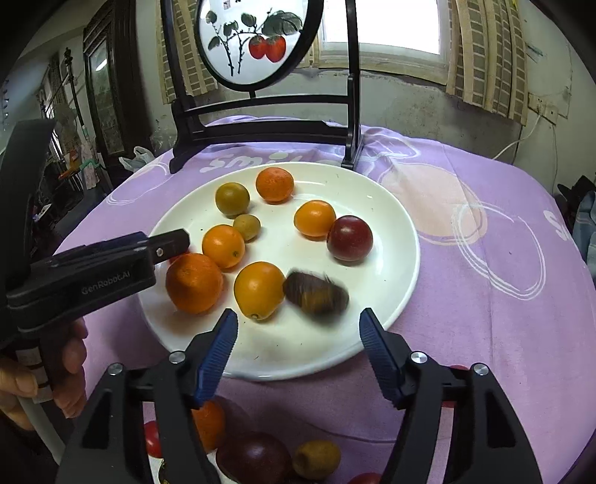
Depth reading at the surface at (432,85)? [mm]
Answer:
580
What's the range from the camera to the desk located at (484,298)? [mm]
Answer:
153
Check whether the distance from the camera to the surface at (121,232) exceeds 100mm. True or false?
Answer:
true
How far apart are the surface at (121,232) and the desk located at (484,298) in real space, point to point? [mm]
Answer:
447
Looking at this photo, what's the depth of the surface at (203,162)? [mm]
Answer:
392
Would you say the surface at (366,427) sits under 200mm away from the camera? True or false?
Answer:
true
